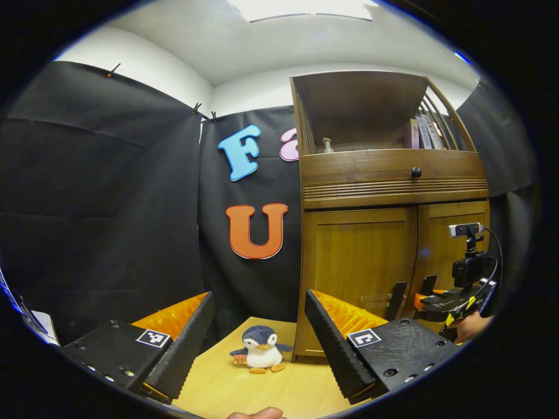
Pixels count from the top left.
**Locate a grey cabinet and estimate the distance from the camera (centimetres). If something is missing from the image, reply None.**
None

**Find the cabinet and give the pixel. If something is missing from the image, reply None.**
x=389, y=233

**Are the camera and the toy penguin less than 20 centimetres apart? If something is missing from the image, reply None.**
nope

